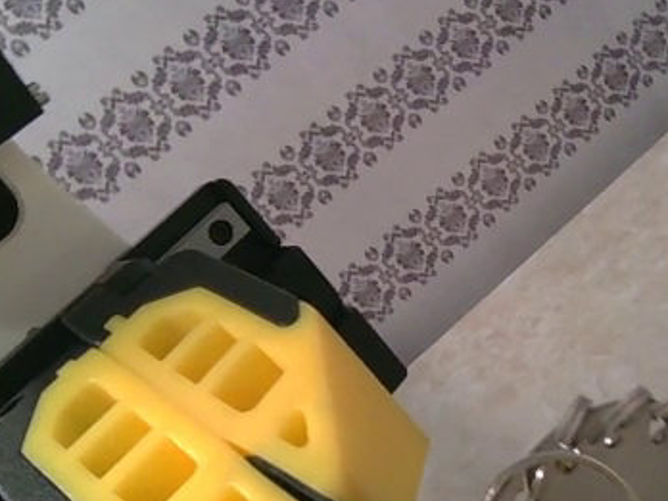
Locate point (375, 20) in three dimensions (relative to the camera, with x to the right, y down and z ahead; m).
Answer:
(0.042, -0.224, 0.743)

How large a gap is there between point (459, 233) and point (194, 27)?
32.8 cm

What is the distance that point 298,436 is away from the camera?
4.27 inches

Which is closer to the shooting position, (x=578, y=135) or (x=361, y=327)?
(x=361, y=327)

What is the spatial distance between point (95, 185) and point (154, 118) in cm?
8.2

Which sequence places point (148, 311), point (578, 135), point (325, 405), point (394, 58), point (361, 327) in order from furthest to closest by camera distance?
point (578, 135) > point (394, 58) > point (361, 327) > point (148, 311) > point (325, 405)

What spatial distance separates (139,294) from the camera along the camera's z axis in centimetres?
14.9

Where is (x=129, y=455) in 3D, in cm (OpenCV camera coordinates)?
(-3.0, 3.1, 11.7)

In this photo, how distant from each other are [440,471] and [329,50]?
0.408m

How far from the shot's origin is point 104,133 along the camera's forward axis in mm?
713

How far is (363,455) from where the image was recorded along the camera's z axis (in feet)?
0.345

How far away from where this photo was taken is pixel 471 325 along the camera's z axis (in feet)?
2.396

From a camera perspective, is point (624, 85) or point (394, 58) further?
point (624, 85)

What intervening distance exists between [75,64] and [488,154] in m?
0.403

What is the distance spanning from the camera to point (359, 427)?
109 mm

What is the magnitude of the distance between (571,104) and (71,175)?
1.656 ft

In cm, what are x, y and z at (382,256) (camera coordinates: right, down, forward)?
(5.2, 0.6, 78.2)

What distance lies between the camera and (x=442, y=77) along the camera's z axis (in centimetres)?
76.5

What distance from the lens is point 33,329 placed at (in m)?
0.162

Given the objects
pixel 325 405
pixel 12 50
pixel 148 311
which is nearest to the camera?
pixel 325 405

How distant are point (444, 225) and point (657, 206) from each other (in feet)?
0.723

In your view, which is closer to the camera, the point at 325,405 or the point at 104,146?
the point at 325,405

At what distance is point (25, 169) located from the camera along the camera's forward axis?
6.30 inches
